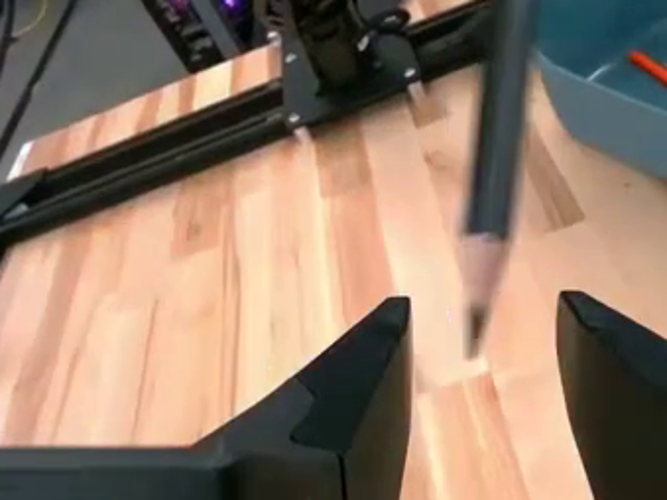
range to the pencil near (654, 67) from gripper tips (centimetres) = 42
